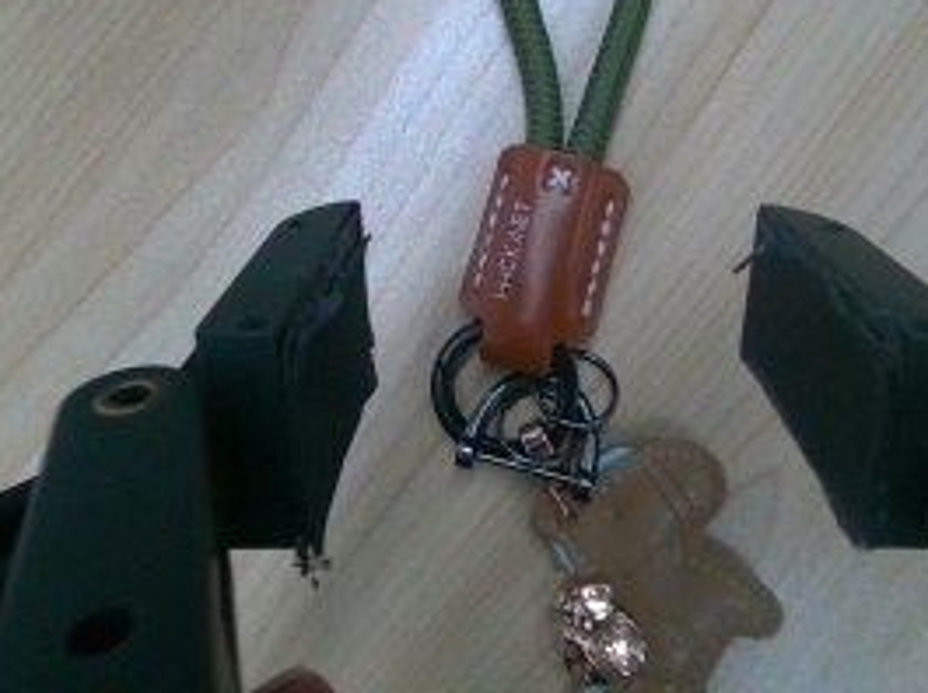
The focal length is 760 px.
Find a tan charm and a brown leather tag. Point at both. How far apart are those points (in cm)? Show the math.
Tan charm: pixel (600, 631), depth: about 14.1 cm
Brown leather tag: pixel (534, 281), depth: about 13.7 cm
Gap across the image: about 6.7 cm
Depth gap = 14.1 - 13.7 = 0.4 cm
Total distance = sqrt(gap across the image^2 + depth gap^2) = sqrt(6.7^2 + 0.4^2) = 6.7 cm
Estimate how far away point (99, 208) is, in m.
0.150
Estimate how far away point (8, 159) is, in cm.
15.0
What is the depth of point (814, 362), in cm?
9.3
